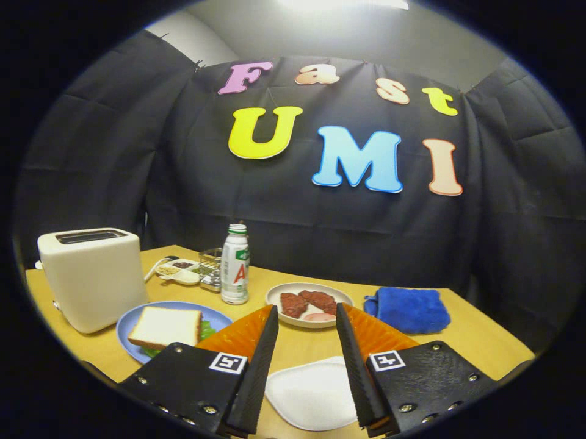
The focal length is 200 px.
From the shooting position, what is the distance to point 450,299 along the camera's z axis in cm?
47.6

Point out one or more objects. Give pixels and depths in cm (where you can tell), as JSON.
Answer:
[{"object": "tabletop", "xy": [480, 342]}, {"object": "wire rack", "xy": [210, 268]}, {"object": "blue cloth", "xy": [408, 310], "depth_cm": 32.5}, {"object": "blue plate", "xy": [129, 321]}, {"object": "small condiment dish", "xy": [180, 272], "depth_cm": 51.4}, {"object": "toaster", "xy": [93, 275]}]

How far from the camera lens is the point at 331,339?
1.002 ft

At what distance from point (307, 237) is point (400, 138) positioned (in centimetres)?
63.6

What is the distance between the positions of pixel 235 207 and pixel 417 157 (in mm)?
804

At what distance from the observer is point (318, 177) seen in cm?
75.8

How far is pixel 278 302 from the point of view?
1.457 feet

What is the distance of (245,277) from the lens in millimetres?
437

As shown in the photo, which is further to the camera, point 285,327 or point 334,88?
point 334,88

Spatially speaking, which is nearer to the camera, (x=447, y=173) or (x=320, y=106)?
(x=447, y=173)

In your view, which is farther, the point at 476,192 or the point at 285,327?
the point at 476,192

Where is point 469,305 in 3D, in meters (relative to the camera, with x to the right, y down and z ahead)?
(0.562, 0.313, 0.389)

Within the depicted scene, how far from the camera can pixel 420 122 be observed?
693 millimetres

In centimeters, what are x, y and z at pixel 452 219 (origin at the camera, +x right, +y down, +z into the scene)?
(68.3, -0.7, 66.6)

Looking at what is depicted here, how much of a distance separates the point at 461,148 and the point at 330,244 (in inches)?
33.44

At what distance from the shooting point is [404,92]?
0.71m

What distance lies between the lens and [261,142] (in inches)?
31.35

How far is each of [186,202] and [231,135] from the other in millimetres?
408
